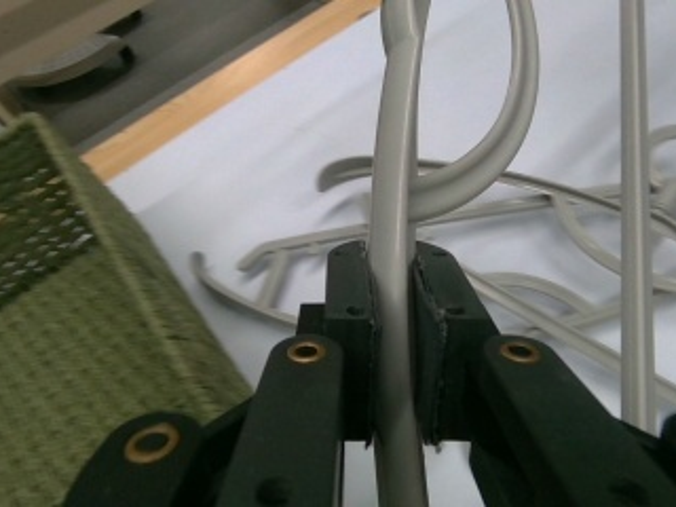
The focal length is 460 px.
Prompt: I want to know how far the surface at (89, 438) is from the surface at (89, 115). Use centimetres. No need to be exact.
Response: It's about 163 centimetres.

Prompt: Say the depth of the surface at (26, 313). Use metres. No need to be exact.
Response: It's roughly 0.36 metres from the lens.

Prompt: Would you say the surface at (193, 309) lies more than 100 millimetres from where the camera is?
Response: Yes

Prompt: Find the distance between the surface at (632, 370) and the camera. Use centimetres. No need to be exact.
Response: I'd say 26 centimetres.

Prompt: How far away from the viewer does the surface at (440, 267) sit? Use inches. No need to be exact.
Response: That's 4 inches.

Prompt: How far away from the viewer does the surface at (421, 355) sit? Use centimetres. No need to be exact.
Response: The camera is 9 centimetres from the surface at (421, 355).

